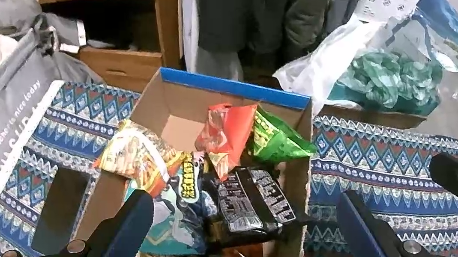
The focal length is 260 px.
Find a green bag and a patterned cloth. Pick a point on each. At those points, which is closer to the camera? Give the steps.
Green bag: pixel (275, 139), depth ≈ 29.3 cm
Patterned cloth: pixel (395, 175), depth ≈ 41.3 cm
Compare the depths: 29.3 < 41.3
Answer: green bag
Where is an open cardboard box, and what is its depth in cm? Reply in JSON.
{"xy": [236, 85], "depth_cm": 36.0}
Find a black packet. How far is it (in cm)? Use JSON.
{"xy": [249, 205], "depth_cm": 25.1}
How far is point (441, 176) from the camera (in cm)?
11.8
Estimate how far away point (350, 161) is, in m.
0.415
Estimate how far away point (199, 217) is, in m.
0.250
